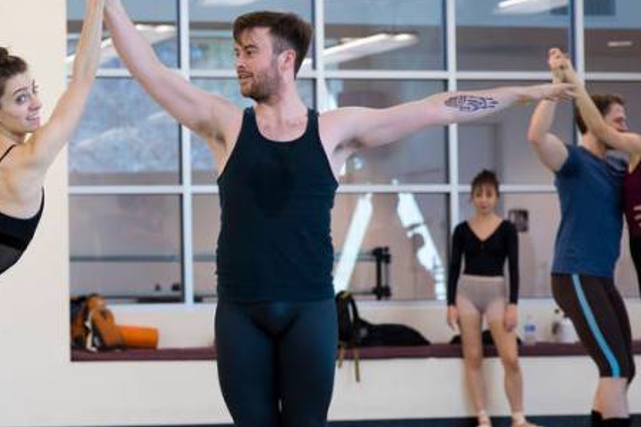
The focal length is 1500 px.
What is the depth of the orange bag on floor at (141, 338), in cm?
976.6
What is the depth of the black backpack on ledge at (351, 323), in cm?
976.6
